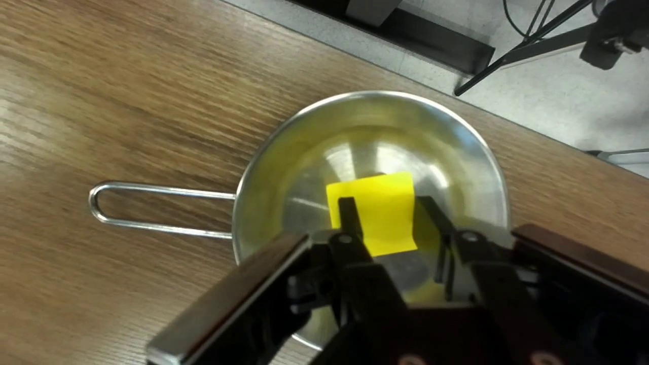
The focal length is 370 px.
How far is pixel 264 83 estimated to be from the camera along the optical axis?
0.627ft

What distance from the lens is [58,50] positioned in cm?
18.4

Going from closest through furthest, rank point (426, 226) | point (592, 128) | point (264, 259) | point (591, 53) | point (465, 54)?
point (264, 259)
point (426, 226)
point (591, 53)
point (465, 54)
point (592, 128)

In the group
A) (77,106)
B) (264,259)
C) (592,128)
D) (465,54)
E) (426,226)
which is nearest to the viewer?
(264,259)

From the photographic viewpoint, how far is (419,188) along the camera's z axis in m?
0.20

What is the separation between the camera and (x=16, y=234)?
0.20 m

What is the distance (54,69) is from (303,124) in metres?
0.13

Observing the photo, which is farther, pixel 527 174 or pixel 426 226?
pixel 527 174

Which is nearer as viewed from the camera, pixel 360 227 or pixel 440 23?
pixel 360 227

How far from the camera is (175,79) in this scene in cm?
18.9

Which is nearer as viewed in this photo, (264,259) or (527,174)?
(264,259)

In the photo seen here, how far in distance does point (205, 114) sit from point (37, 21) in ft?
0.30

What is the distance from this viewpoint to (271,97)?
0.631ft

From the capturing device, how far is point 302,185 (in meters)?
0.19

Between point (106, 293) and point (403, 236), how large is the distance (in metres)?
0.17

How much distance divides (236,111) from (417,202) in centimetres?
10.2

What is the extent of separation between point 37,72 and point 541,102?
39.90 inches

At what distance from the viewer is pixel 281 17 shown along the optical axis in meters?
0.85

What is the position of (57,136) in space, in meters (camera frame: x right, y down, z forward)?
(-0.137, -0.024, 0.191)

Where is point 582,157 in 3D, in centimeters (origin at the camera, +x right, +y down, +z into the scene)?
(14.2, -1.3, 20.4)

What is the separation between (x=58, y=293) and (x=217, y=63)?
0.15 meters

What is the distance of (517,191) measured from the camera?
0.21 m

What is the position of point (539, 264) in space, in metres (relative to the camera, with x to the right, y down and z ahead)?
(0.065, 0.025, 0.112)
